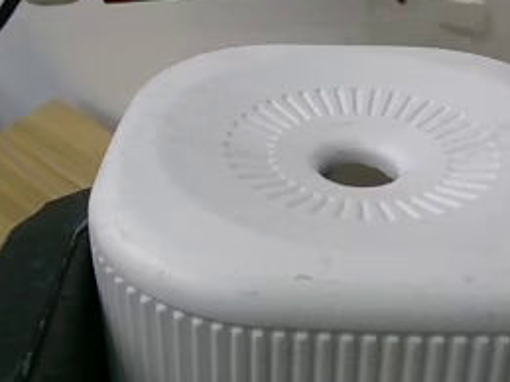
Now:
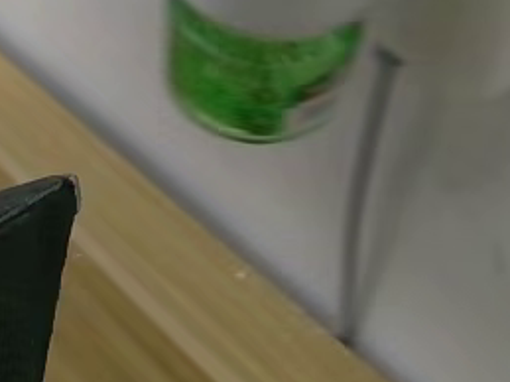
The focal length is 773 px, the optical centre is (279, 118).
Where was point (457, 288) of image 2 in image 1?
out of view
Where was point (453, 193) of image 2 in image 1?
out of view
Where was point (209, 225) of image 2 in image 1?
hidden
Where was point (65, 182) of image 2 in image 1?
on the gripper
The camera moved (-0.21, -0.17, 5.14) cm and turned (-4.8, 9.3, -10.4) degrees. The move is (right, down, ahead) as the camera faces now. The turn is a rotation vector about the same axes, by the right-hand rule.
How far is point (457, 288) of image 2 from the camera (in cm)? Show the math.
In image 1: out of view, so can't triangulate
Depth by eye ≈ 29.0 cm
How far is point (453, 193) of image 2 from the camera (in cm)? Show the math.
In image 1: out of view, so can't triangulate
Depth by eye ≈ 26.9 cm
